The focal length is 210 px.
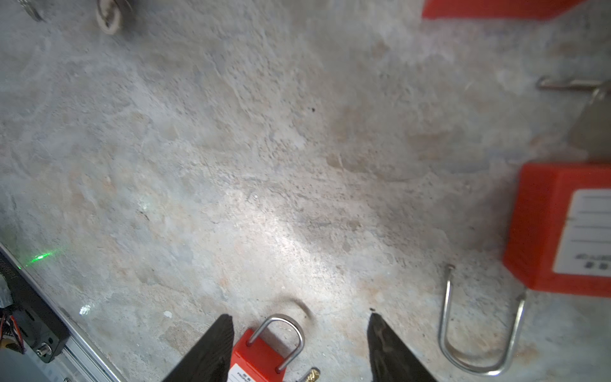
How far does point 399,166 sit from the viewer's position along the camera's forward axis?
0.11m

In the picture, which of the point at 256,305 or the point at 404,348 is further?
the point at 256,305

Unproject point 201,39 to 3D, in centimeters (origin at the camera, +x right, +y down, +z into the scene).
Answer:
(-5.2, -8.6, 11.9)

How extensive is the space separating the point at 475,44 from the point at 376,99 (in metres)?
0.04

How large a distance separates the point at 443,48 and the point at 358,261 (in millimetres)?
102

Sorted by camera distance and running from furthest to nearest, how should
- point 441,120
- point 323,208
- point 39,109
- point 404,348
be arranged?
point 39,109 > point 323,208 > point 441,120 > point 404,348

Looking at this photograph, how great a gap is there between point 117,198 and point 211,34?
135 millimetres

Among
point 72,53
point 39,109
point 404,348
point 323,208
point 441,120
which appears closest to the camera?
point 404,348

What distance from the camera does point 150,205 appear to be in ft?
0.53

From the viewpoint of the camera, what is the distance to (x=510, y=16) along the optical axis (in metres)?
0.08

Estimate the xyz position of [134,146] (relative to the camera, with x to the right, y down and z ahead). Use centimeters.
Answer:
(-11.3, -4.0, 15.2)

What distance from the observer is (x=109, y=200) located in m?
0.17

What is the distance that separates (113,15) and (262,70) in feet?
0.30

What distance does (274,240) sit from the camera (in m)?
0.14

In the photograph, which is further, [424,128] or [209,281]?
[209,281]

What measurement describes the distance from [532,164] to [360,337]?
0.394 ft

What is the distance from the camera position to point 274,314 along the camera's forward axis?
5.57 inches

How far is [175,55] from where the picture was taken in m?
0.12

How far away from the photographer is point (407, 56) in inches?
3.70

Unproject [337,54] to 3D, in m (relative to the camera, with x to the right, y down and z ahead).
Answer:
(0.020, -0.067, 0.102)

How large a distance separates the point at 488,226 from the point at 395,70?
0.08 metres

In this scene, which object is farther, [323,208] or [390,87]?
[323,208]

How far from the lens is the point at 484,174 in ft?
0.32
